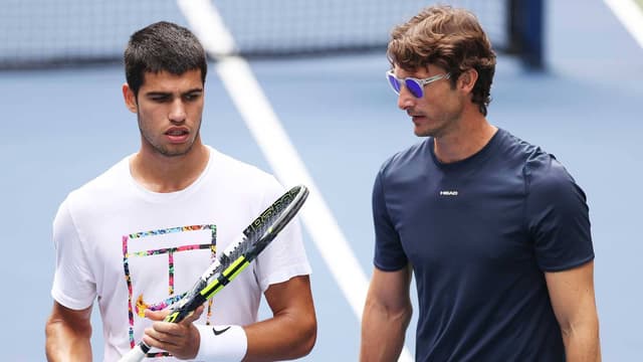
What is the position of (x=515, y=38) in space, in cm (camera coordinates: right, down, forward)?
(195, -143, 2855)

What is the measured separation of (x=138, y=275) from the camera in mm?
9781

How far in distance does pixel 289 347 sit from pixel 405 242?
0.55 meters

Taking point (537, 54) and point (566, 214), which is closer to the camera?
point (566, 214)

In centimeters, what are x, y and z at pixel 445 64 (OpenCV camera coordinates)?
(43, -40, 978)

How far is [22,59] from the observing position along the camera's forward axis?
2887cm

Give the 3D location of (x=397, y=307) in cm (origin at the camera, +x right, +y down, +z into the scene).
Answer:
(28, 46, 1045)

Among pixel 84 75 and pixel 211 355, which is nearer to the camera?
pixel 211 355

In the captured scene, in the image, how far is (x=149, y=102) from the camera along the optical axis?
32.0ft

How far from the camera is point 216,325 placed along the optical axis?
32.6 ft

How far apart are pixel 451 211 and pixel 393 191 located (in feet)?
1.21

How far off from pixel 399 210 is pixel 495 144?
459 mm

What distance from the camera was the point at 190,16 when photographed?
30.2 m

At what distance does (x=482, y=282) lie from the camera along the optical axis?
9680 mm

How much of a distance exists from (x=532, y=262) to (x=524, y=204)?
20cm

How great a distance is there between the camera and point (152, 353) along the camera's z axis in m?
9.84

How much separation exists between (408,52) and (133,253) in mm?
1178

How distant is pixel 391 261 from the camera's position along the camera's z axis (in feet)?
33.9

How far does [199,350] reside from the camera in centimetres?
959

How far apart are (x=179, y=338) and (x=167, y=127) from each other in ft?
2.56

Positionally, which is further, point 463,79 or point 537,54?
point 537,54
